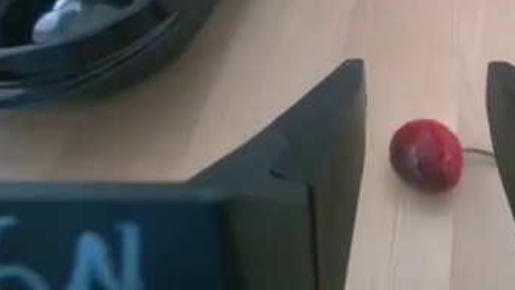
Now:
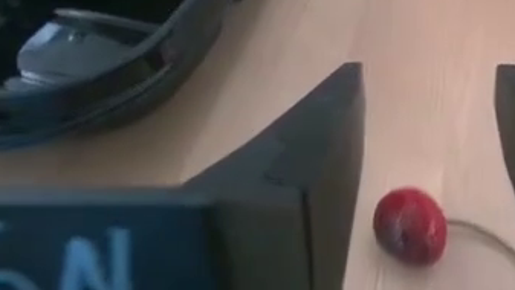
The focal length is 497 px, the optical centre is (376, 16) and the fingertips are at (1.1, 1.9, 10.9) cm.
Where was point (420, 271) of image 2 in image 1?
[439, 198]
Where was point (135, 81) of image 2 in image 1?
[140, 34]
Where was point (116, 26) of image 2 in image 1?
out of view
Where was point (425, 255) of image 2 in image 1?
[442, 182]
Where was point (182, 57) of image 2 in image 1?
[186, 8]
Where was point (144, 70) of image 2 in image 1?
[148, 23]
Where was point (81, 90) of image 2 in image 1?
[90, 44]
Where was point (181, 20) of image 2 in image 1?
out of view
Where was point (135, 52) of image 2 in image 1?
[135, 6]
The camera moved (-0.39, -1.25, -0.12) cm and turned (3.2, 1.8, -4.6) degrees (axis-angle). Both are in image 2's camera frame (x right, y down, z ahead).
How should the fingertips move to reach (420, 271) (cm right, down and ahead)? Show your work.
In image 1: (439, 198)
Lens distortion: small
Corrected for the turn = (439, 198) rotated by (-3.2, -1.8, 4.6) degrees = (408, 234)
Disparity in y = 234 - 271 = -37 px
Pixels from centre = 234 - 16 = 218 px
Depth = (focal length · move down - pixels from centre · move ahead) / disparity = (497 · (-1.25) - 218 · (-0.12)) / (-37) = (-621.25 - (-26.16)) / (-37) = -595.09 / (-37) = 16.1 cm
Right of the camera = (x - centre x) · depth / focal length = (420 - 376) · 16.1 / 497 = 1.4 cm
Down from the camera = (y - centre y) · depth / focal length = (271 - 16) · 16.1 / 497 = 8.3 cm
Offset = (right, down, depth) - fingertips = (1.4, 8.3, 16.1) - (1.1, 1.9, 10.9) = (0.3, 6.4, 5.2) cm
Would closing now pinch that exact spot? no
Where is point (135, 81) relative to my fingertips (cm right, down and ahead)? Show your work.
In image 1: (140, 34)
Lens distortion: small
Corrected for the turn = (140, 34) rotated by (-3.2, -1.8, 4.6) degrees = (118, 42)
Disparity in y = 42 - 81 = -39 px
Pixels from centre = 42 - 16 = 26 px
Depth = (focal length · move down - pixels from centre · move ahead) / disparity = (497 · (-1.25) - 26 · (-0.12)) / (-39) = (-621.25 - (-3.12)) / (-39) = -618.13 / (-39) = 15.8 cm
Right of the camera = (x - centre x) · depth / focal length = (135 - 376) · 15.8 / 497 = -7.7 cm
Down from the camera = (y - centre y) · depth / focal length = (81 - 16) · 15.8 / 497 = 2.1 cm
Offset = (right, down, depth) - fingertips = (-7.7, 2.1, 15.8) - (1.1, 1.9, 10.9) = (-8.8, 0.2, 4.9) cm
Would closing now pinch that exact spot? no
